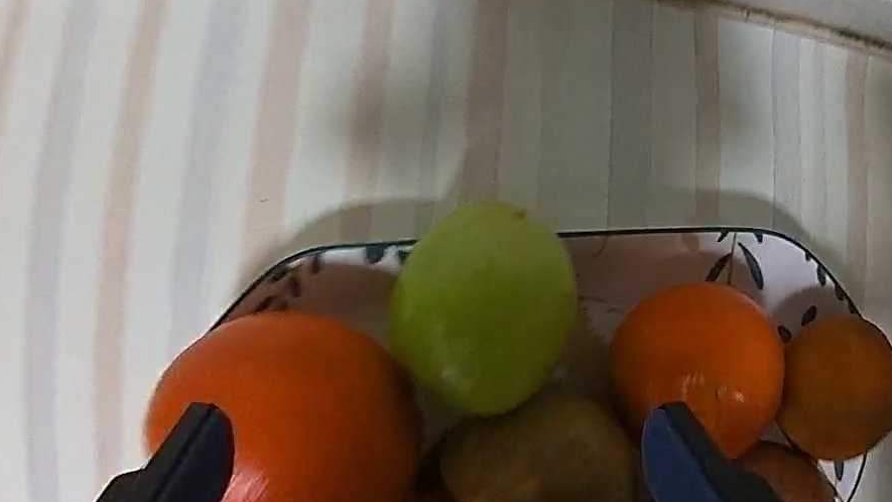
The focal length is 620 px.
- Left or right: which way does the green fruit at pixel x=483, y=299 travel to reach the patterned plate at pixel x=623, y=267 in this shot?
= right
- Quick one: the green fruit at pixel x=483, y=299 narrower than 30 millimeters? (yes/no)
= No
